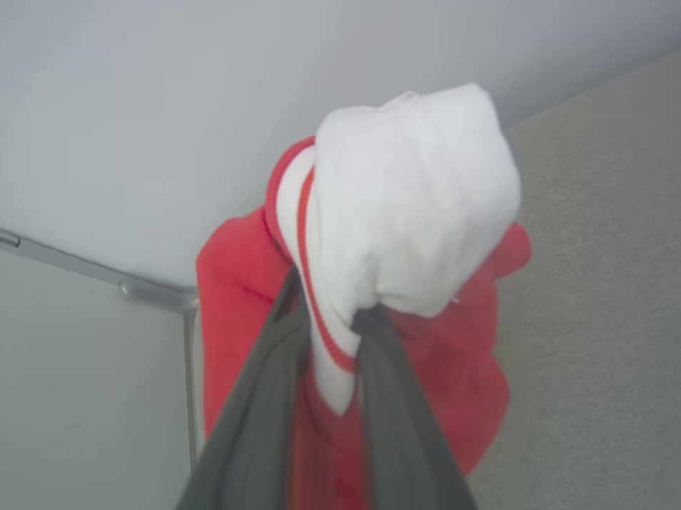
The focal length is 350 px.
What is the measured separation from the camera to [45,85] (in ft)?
1.231

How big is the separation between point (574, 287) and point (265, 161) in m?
0.440

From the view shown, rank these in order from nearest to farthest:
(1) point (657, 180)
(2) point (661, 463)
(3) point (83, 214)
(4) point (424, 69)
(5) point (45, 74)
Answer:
(2) point (661, 463)
(1) point (657, 180)
(5) point (45, 74)
(4) point (424, 69)
(3) point (83, 214)

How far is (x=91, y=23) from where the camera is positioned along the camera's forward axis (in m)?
0.335

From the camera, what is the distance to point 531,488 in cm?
25.5

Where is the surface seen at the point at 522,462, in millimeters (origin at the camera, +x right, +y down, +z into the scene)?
(139, 158, 263)

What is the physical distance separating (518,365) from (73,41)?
536 mm

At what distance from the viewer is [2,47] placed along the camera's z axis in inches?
13.06

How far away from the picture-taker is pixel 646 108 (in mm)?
346

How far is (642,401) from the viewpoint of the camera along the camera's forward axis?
0.822 feet

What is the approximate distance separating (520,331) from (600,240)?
0.111m

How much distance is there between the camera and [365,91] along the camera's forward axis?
47.0 cm

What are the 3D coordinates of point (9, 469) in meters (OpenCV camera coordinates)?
(-0.432, 0.282, 0.433)

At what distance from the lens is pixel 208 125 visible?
0.467 metres

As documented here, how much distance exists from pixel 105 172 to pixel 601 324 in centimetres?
62.6

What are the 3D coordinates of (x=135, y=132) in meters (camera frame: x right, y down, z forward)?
(-0.274, -0.164, 0.452)

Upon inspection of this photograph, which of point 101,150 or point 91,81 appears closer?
point 91,81

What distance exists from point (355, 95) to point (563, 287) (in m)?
0.350

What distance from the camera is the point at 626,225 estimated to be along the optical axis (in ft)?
0.987

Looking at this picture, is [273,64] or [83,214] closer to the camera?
[273,64]

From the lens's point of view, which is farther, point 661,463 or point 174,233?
point 174,233

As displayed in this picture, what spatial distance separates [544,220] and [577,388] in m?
0.151

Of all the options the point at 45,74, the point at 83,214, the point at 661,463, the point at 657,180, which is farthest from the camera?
the point at 83,214
